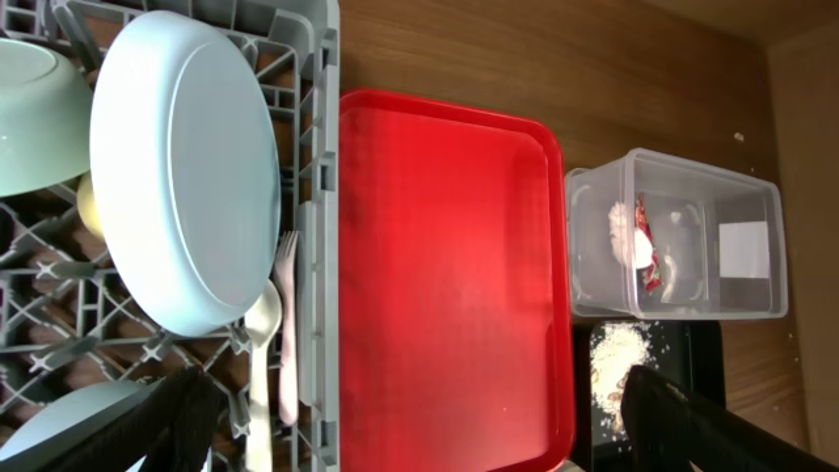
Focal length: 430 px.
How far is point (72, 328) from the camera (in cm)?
29.9
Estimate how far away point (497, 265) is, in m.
0.476
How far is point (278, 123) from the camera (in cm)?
38.2
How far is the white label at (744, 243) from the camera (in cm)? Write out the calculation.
Real size ≈ 7.6 cm
Opposite edges: (744, 223), (744, 277)
Apparent size = 277 − 223 = 54 px
Depth = focal length × real size ÷ apparent size = 430 × 7.6 ÷ 54 = 60.5 cm
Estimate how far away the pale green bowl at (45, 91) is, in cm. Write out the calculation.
Real size ≈ 7.7 cm
Opposite edges: (45, 49), (45, 186)
Apparent size = 186 − 49 = 137 px
Depth = focal length × real size ÷ apparent size = 430 × 7.7 ÷ 137 = 24.2 cm
